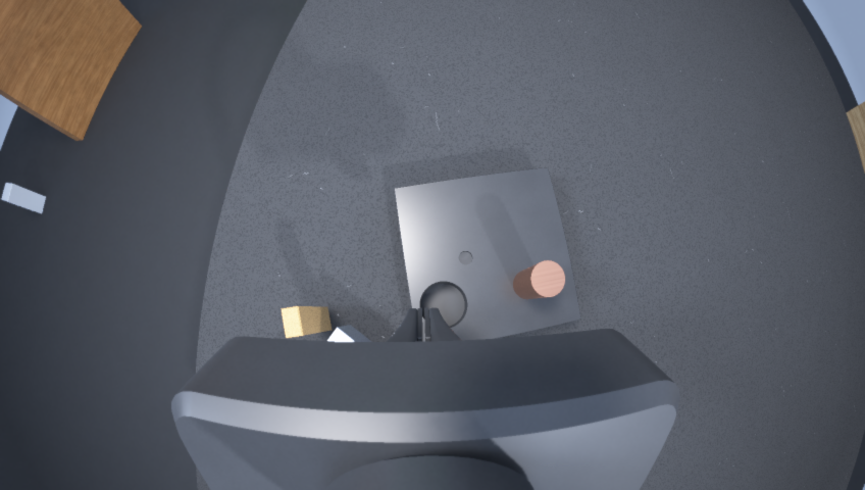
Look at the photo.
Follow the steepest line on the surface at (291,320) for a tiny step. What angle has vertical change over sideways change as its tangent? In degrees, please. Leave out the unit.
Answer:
0
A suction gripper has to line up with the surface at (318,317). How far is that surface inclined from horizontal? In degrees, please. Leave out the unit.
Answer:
90
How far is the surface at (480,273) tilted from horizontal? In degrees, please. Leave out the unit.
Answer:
0
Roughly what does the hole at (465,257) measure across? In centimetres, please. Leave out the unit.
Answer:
1.0
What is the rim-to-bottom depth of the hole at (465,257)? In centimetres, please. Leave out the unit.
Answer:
0.3
